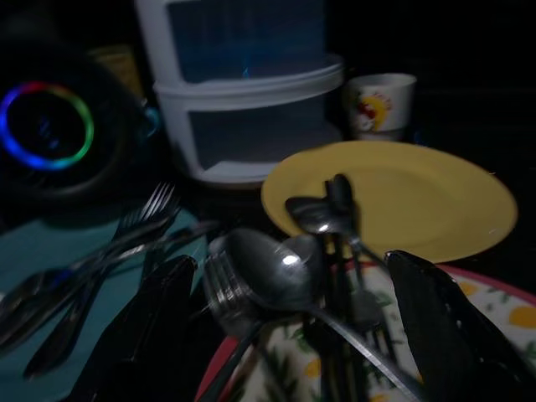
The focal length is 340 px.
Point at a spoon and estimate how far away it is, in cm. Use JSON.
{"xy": [274, 276], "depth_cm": 20.0}
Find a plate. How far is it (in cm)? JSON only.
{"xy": [429, 203], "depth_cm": 31.3}
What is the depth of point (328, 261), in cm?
21.9
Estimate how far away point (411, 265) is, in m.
0.10
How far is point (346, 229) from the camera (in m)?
0.24
